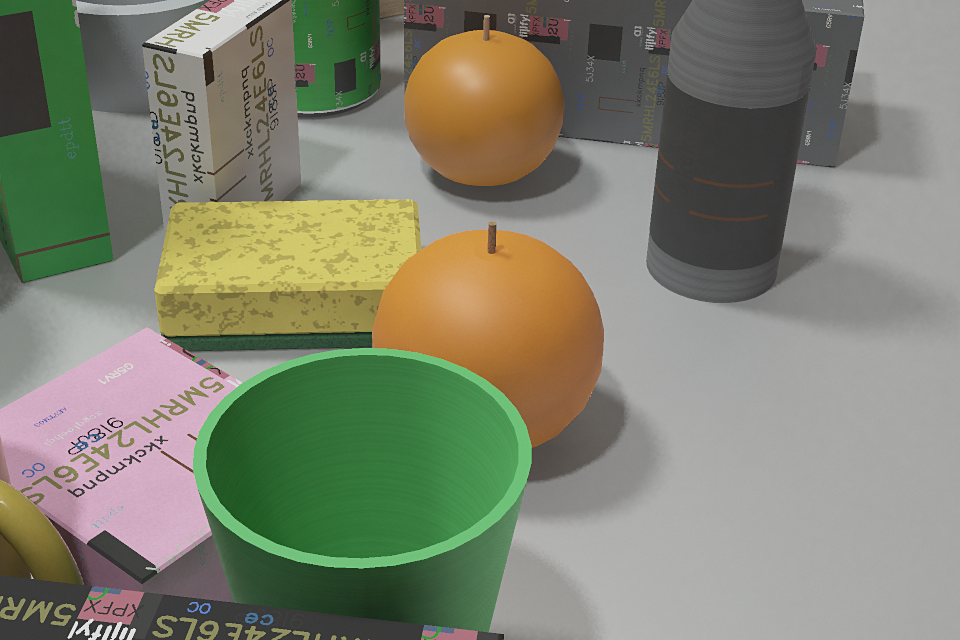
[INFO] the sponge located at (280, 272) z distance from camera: 49.5 cm
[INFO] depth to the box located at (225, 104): 52.6 cm
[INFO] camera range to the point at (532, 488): 44.6 cm
